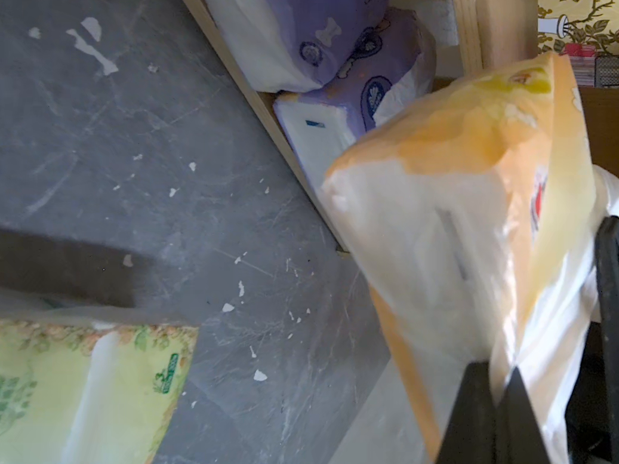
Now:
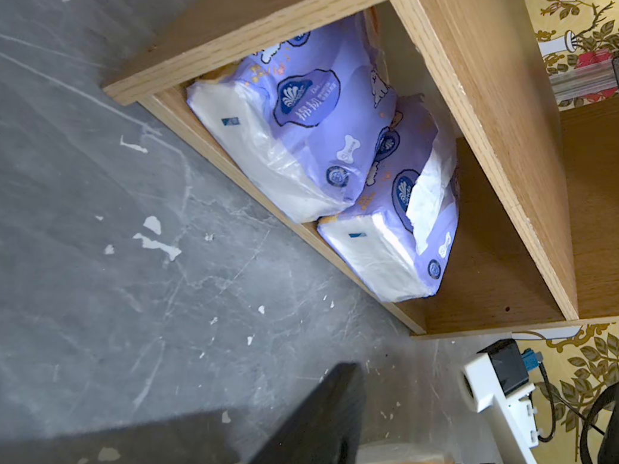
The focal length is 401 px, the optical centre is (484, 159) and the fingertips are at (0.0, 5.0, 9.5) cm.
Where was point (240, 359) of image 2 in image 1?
[157, 207]
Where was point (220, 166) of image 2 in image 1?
out of view
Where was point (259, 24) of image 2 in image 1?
out of view
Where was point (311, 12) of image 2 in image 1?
out of view
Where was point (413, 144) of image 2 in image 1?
[393, 55]
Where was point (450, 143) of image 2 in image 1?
[431, 68]
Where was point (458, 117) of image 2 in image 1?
[459, 25]
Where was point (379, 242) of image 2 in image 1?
[336, 139]
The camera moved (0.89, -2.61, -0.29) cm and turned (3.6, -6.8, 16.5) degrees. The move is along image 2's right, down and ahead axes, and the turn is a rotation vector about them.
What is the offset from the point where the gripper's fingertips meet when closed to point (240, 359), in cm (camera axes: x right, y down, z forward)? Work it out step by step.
Same point in image 1: (157, 207)
Lens distortion: small, but non-square pixels can throw off triangulation
Depth ≈ 23.9 cm
Right of the camera ≈ -14.6 cm
Down from the camera ≈ 11.2 cm
Offset = (right, down, depth) - fingertips = (-14.6, 11.2, 23.9) - (0.0, 5.0, 9.5) = (-14.6, 6.2, 14.4) cm
Between the fingers? no
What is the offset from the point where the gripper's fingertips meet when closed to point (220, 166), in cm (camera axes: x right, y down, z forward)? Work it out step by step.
Same point in image 1: out of view, so can't triangulate
Depth ≈ 23.7 cm
Right of the camera = (x - centre x) * depth / focal length = (220 - 484) * 23.7 / 401 = -15.6 cm
Down from the camera = (y - centre y) * depth / focal length = (166 - 159) * 23.7 / 401 = 0.4 cm
Offset = (right, down, depth) - fingertips = (-15.6, 0.4, 23.7) - (0.0, 5.0, 9.5) = (-15.6, -4.6, 14.2) cm
Between the fingers? no
